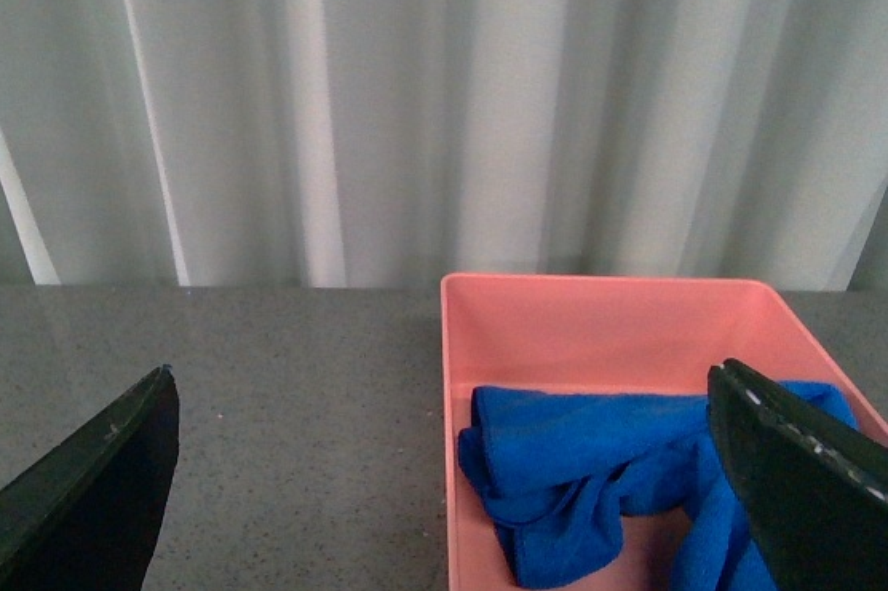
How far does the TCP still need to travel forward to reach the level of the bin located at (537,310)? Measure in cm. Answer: Something like 32.5 cm.
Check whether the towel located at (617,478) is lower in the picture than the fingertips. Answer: Yes.
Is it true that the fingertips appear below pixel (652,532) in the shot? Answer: No.
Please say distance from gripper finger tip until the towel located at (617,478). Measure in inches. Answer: 13.0 in.
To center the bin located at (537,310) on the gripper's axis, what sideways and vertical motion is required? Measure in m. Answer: Go 0.115 m to the right and 0.228 m down.
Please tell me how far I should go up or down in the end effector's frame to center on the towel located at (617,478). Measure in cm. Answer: Move 24.2 cm down.
